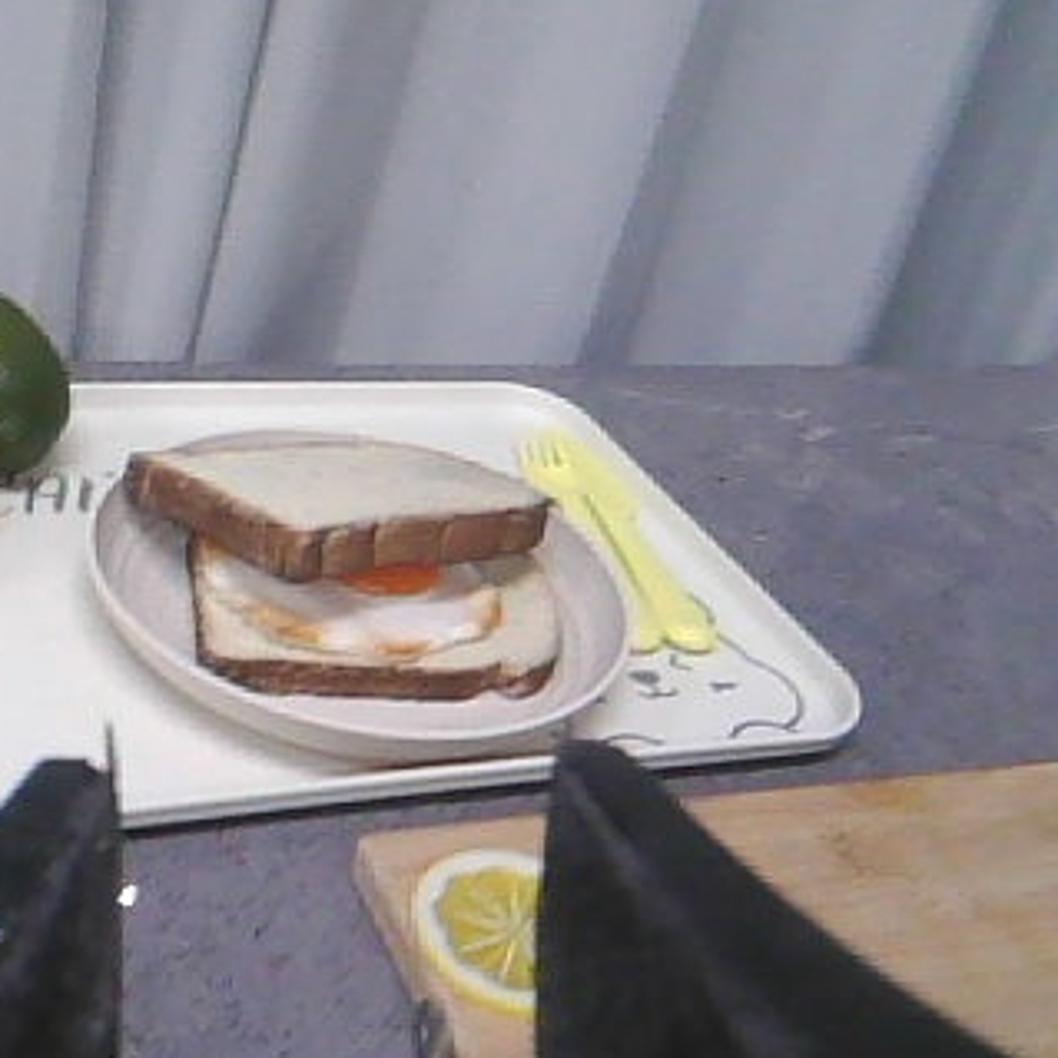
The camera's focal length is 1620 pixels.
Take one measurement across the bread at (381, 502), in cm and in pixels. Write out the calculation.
Real size ≈ 14.1 cm
Opposite edges: (169, 519), (537, 491)
Apparent size = sqrt((537 - 169)^2 + (519 - 491)^2) = 369 px
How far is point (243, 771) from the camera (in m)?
0.514
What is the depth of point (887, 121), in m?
0.861
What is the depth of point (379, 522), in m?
0.545
